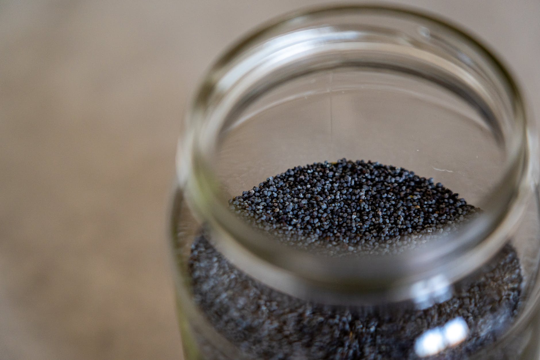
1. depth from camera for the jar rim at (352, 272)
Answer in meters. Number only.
0.144
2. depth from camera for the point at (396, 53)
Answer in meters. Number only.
0.188
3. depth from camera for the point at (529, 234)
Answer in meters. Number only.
0.175
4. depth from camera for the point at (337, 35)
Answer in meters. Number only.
0.187
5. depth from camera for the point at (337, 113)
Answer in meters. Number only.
0.204
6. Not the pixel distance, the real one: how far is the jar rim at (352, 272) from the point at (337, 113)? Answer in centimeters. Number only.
6.7
